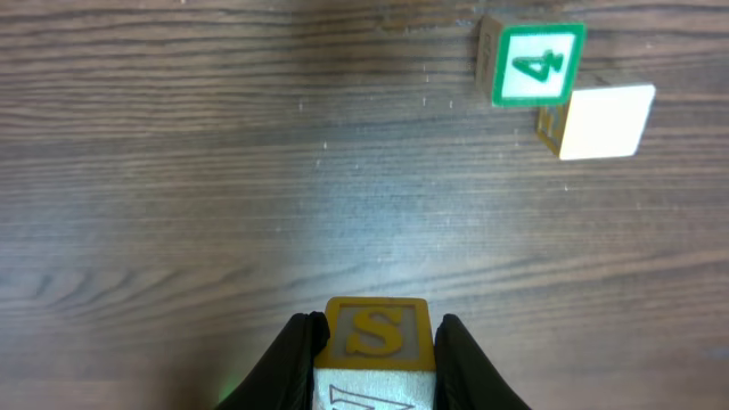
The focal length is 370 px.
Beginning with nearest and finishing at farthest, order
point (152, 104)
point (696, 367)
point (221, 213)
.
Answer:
point (152, 104) < point (221, 213) < point (696, 367)

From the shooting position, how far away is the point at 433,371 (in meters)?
0.08

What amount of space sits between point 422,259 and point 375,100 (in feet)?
0.33

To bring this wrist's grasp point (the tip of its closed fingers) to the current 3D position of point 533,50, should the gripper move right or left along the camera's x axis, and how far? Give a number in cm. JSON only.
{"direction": "right", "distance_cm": 6.1}

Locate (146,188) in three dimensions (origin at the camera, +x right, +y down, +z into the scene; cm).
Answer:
(-12.4, -1.0, 20.7)

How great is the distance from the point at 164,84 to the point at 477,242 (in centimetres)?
18.5

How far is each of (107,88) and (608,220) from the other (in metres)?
0.27

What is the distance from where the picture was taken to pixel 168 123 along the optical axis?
0.612 feet

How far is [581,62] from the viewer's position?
0.533 ft

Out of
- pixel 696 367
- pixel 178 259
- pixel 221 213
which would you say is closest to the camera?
pixel 221 213

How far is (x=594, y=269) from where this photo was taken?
0.22 meters

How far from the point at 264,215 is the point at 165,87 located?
8.2 centimetres

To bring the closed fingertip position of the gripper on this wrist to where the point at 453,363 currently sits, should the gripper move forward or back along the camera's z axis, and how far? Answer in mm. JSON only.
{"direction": "back", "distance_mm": 23}

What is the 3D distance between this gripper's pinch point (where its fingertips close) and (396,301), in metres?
0.02

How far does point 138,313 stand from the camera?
0.26 meters

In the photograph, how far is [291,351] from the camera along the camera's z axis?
0.240ft

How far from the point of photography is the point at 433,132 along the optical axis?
183mm

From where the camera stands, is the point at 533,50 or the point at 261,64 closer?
the point at 533,50

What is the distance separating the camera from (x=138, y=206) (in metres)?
0.21

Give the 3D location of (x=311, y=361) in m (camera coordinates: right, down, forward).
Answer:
(-0.013, 0.038, 0.089)

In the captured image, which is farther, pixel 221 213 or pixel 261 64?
pixel 221 213

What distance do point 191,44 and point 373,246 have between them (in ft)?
0.46

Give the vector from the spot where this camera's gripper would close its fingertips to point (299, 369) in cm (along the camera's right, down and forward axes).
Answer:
(-1.3, 0.0, -2.0)

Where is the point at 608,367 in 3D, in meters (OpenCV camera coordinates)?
(0.180, 0.120, 0.272)

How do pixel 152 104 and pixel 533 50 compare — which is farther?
pixel 152 104

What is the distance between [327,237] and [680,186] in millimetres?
192

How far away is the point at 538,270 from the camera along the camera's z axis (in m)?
0.23
